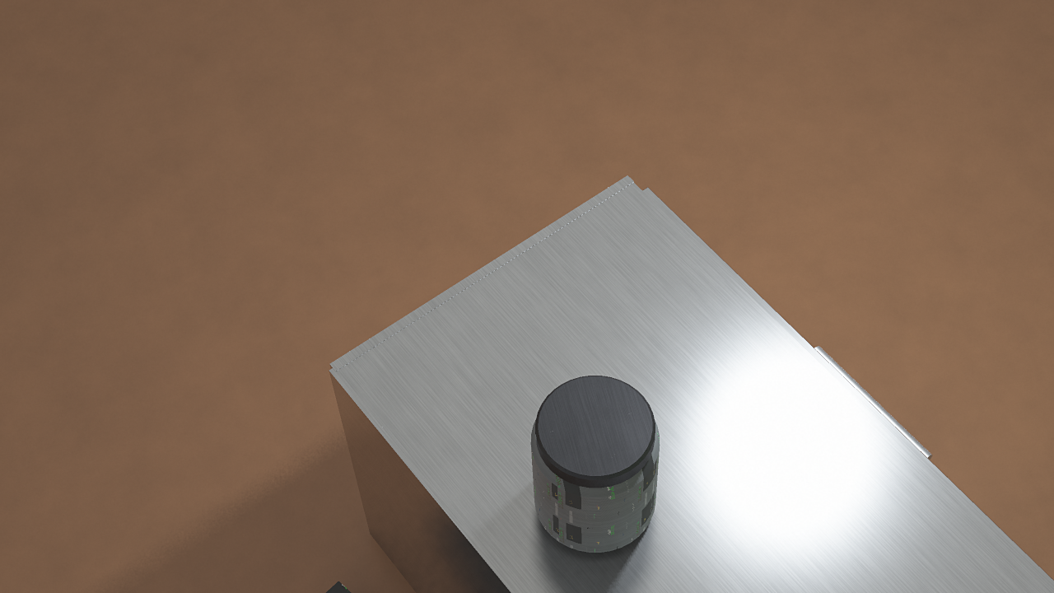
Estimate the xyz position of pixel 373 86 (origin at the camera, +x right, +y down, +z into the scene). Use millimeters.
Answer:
(-167, -227, 1792)

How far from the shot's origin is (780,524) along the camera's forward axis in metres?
1.174

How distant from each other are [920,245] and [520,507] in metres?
0.643

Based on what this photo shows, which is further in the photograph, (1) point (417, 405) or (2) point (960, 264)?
(2) point (960, 264)

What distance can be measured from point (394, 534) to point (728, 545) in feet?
1.124

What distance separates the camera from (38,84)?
5.937 ft

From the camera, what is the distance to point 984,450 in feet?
4.984

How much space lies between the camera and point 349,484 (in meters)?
1.520

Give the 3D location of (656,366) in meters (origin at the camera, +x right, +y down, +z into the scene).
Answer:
(0.098, 0.053, 1.251)

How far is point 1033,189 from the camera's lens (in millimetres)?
1685

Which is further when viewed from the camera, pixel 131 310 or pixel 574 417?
pixel 131 310

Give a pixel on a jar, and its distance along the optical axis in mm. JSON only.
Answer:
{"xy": [594, 464], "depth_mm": 1082}

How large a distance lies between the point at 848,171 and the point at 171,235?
0.698 m

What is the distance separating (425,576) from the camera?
4.536 ft

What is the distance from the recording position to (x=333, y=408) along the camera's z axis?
1566 mm

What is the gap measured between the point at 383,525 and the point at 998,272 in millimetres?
663

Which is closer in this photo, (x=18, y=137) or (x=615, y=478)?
(x=615, y=478)

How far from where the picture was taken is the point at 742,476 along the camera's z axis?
1.197 metres
